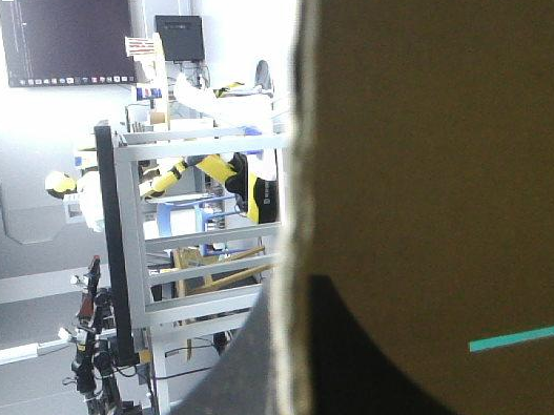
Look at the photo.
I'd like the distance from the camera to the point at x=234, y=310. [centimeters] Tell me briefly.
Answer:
Measured from the camera, the point at x=234, y=310 is 177.2 centimeters away.
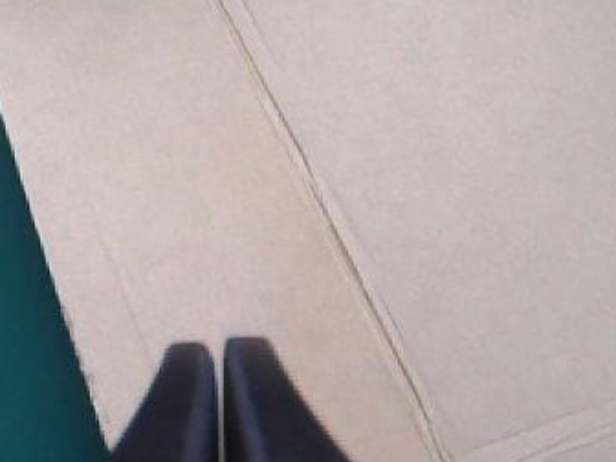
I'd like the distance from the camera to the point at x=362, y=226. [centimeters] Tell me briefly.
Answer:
Measured from the camera, the point at x=362, y=226 is 32.1 centimeters away.
